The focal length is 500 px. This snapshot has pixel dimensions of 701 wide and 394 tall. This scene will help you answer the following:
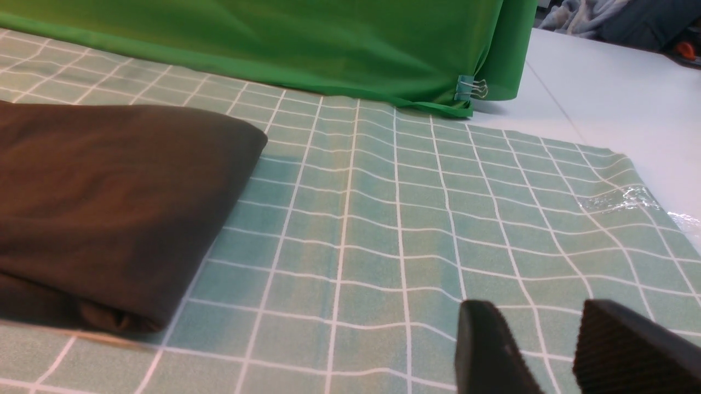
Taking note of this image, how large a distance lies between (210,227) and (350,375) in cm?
14.1

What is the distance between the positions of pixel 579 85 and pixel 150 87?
657 mm

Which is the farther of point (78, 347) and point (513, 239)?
point (513, 239)

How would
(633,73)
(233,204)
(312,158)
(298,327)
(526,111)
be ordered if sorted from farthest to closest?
1. (633,73)
2. (526,111)
3. (312,158)
4. (233,204)
5. (298,327)

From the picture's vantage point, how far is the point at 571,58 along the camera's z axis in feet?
3.169

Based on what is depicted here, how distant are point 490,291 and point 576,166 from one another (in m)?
0.271

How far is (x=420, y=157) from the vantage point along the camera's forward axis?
52.2 centimetres

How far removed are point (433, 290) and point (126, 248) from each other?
200 mm

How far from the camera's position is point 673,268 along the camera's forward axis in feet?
1.349

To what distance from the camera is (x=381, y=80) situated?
2.088 ft

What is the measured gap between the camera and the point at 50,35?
63.4cm

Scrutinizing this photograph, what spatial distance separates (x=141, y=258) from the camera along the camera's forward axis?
11.77 inches

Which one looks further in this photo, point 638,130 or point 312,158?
point 638,130

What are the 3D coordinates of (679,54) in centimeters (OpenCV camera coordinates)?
(72.6, -34.5, 113.2)

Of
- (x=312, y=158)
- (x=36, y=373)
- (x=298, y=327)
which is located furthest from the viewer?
(x=312, y=158)

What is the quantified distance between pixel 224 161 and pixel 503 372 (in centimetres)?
35.3

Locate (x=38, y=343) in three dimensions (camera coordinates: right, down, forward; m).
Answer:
(-0.173, 0.074, 0.267)

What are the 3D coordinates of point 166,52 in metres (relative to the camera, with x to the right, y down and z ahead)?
(-0.246, -0.196, 0.634)

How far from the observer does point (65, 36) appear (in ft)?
2.076

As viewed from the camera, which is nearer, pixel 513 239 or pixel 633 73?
pixel 513 239

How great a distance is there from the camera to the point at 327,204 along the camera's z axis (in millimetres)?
421

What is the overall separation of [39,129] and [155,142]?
9.0 cm

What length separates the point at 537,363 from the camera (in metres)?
0.307
